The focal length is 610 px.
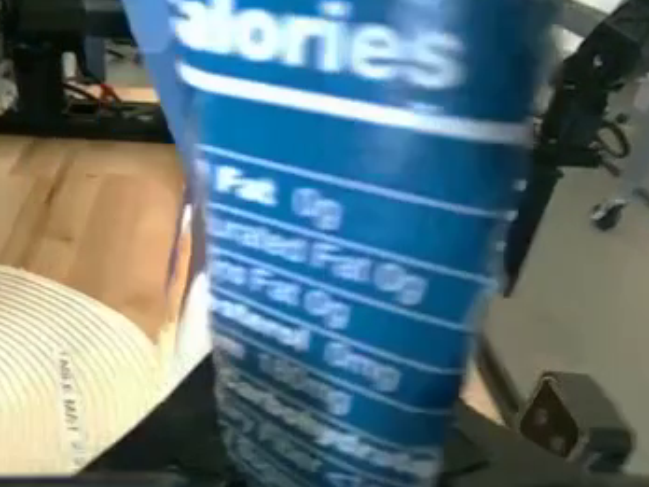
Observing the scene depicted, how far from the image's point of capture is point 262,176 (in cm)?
5.7

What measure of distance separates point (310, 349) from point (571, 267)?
2261mm

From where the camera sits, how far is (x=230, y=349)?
0.216 ft

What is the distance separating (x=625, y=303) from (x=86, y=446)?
2.031 meters

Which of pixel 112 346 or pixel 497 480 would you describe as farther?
pixel 112 346

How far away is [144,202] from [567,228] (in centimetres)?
217.8

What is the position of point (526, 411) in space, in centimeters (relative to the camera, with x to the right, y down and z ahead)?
(10.7, 9.0, 34.0)

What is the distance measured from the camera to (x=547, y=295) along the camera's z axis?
1.995 metres

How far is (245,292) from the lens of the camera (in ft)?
0.204

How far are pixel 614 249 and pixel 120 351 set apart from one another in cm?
228.4

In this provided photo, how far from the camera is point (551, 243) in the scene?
2.304 meters

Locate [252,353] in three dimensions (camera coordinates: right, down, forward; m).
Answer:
(-0.008, 0.012, 0.064)

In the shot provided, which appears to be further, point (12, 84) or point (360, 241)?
point (12, 84)

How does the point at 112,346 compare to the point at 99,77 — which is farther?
the point at 99,77

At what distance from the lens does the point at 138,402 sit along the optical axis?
0.324 m

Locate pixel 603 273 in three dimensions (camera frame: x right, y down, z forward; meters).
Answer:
(0.924, 0.100, 2.170)

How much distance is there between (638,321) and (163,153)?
1756 mm

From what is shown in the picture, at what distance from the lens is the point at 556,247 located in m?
2.281

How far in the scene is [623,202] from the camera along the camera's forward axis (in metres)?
2.689

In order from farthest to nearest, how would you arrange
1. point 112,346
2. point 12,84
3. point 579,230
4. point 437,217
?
point 579,230, point 12,84, point 112,346, point 437,217

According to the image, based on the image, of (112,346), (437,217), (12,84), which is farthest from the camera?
(12,84)

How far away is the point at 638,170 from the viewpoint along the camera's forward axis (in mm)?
2930

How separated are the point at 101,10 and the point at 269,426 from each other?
0.613m
